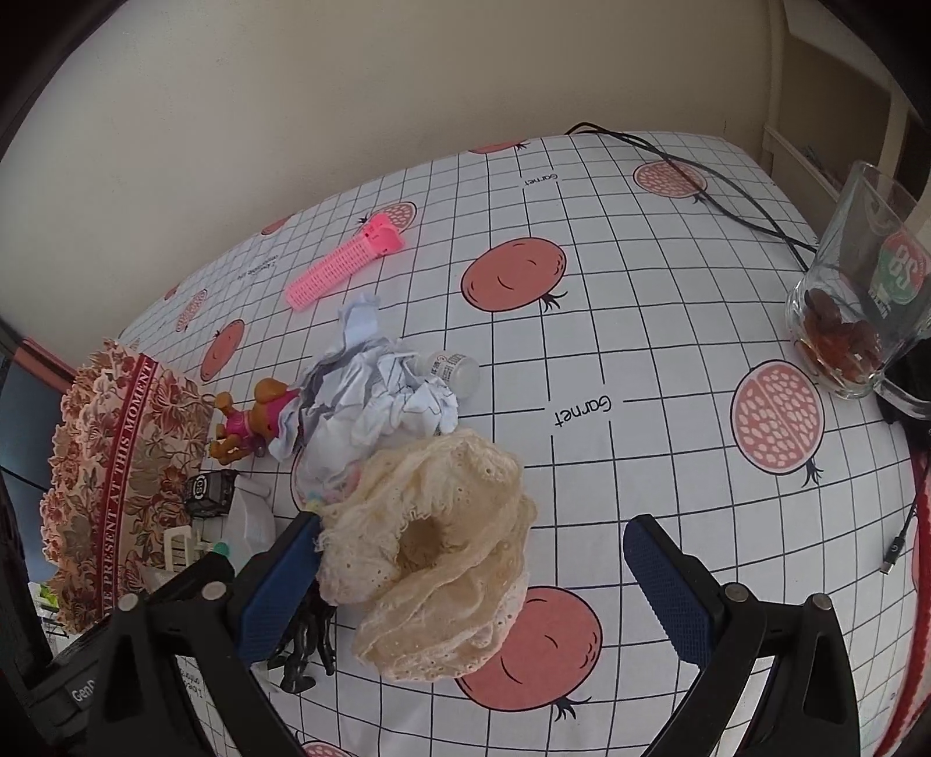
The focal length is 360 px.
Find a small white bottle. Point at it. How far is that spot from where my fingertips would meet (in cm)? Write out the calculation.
Where the fingertips would meet: at (475, 509), depth ≈ 12.9 cm
Small white bottle: at (457, 369), depth ≈ 17.9 cm
Ahead = object depth - fingertip depth = 17.9 - 12.9 = 5.0 cm
Right of the fingertips ≈ -0.9 cm
Down from the fingertips ≈ -5.7 cm
Distance = √(ahead² + right² + down²) = √(5.0² + (-0.9)² + (-5.7)²) = 7.6 cm
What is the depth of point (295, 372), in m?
0.242
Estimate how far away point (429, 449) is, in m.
0.119
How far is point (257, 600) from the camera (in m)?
0.064
